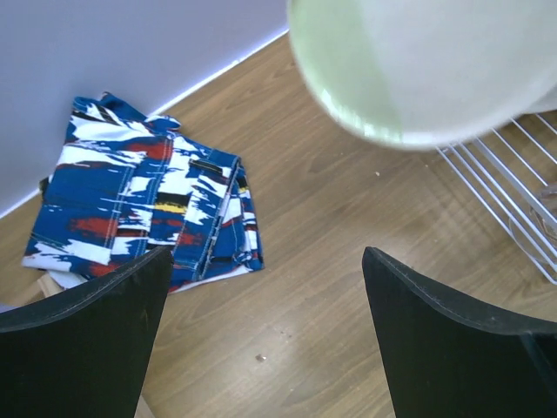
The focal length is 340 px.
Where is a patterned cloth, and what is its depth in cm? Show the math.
Position in the image: (134, 187)
Edge pixels: (50, 176), (254, 216)
Span in pixels = √((254 - 50)² + (216 - 176)²) = 208 px
Real span ≈ 28.4 cm
Distance from the camera = focal length × real span / span in pixels = 340 × 28.4 / 208 = 46.4 cm
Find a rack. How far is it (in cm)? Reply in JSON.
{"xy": [523, 150], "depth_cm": 44.0}
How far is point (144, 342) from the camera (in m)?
0.121
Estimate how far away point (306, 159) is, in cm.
48.3
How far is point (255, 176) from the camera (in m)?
0.487
